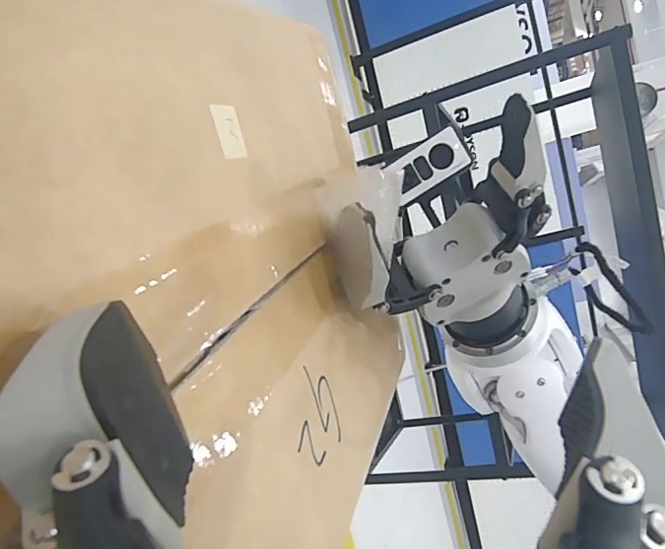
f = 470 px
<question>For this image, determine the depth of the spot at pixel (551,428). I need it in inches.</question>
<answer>13.7 inches from the camera.</answer>
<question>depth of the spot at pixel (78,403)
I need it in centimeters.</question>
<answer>I'd estimate 7.8 centimeters.</answer>
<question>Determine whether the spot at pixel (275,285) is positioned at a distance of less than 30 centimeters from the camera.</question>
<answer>Yes</answer>
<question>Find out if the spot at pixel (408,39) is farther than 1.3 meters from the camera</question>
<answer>Yes</answer>
